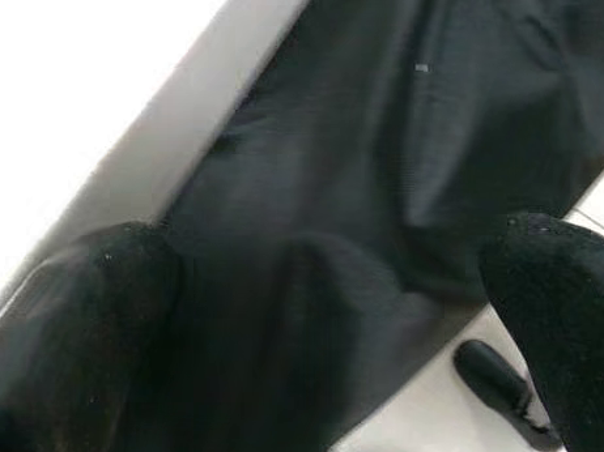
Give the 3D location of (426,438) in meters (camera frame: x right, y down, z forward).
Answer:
(0.168, 0.287, 0.731)

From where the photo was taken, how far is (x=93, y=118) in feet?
0.29

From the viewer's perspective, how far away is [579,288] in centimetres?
7.5

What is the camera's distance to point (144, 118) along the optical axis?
3.49 inches

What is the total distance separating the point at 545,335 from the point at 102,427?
0.06 m

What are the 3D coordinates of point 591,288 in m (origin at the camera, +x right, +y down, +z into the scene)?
(0.039, 0.008, 0.073)

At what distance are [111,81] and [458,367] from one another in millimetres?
748

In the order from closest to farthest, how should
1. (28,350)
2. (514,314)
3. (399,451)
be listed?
1. (28,350)
2. (514,314)
3. (399,451)

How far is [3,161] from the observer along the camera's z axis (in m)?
0.09

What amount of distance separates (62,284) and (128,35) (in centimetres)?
5.1

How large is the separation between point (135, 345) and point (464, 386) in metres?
0.75

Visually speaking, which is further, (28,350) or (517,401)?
(517,401)

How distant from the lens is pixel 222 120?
0.363 ft

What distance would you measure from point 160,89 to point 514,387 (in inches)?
30.34

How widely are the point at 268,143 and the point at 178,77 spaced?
0.03m

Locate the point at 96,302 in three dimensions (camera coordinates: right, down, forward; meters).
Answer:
(-0.028, 0.010, 0.070)

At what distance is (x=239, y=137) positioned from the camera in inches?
4.49

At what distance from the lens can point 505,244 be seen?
93 mm

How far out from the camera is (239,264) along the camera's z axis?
0.12 metres

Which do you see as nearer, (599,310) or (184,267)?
(599,310)

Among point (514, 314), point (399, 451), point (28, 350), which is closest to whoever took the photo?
point (28, 350)

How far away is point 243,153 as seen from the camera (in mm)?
113
